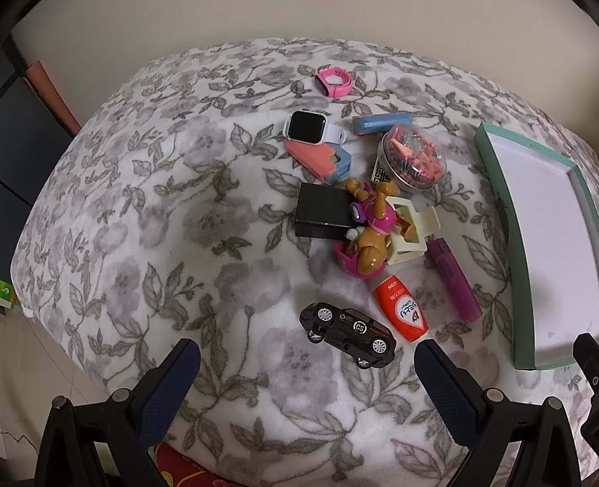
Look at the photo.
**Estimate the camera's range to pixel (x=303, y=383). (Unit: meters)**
0.175 meters

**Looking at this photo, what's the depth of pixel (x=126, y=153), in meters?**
0.320 meters

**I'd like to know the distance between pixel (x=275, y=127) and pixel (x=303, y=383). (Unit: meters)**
0.279 meters

